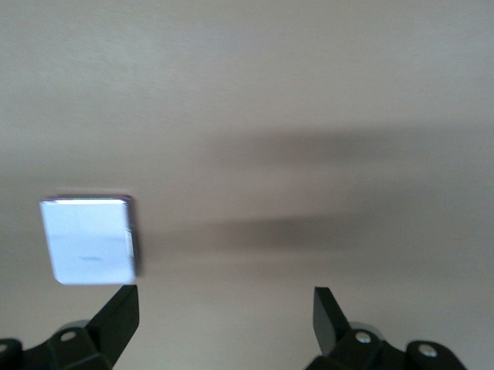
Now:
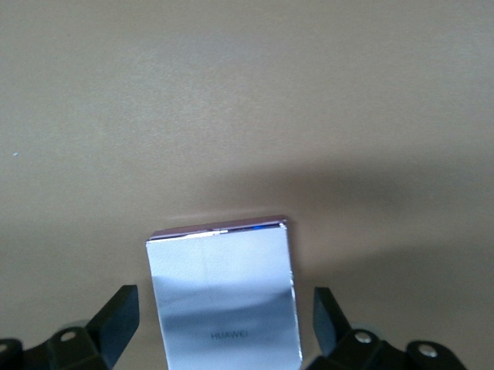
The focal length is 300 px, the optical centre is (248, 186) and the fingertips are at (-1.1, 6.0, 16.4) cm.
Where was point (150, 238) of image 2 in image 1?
[46, 199]
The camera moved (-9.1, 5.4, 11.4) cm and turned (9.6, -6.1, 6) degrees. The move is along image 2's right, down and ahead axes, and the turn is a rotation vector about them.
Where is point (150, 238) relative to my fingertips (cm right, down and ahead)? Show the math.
In image 1: (46, 199)
Lens distortion: small
Corrected for the turn = (46, 199) rotated by (-9.6, 6.1, -6) degrees = (90, 267)
Parallax in x = 90 - 150 = -60 px
Pixels from centre = 90 - 248 = -158 px
Depth = (focal length * move right - pixels from centre * move ahead) / parallax = (300 * (-9.1) - (-158) * 11.4) / (-60) = (-2730 - (-1801.2)) / (-60) = -928.8 / (-60) = 15.5 cm
Right of the camera = (x - centre x) * depth / focal length = (150 - 248) * 15.5 / 300 = -5.1 cm
Down from the camera = (y - centre y) * depth / focal length = (238 - 186) * 15.5 / 300 = 2.7 cm
Offset = (right, down, depth) - fingertips = (-5.1, 2.7, 15.5) - (-1.1, 6.0, 16.4) = (-4.0, -3.3, -0.9) cm
Would closing now pinch that exact spot? no
